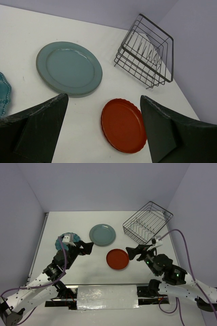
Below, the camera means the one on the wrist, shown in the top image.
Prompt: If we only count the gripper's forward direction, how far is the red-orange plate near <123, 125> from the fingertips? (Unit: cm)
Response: Approx. 8.7 cm.

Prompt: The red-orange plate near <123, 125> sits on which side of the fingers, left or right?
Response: Right.

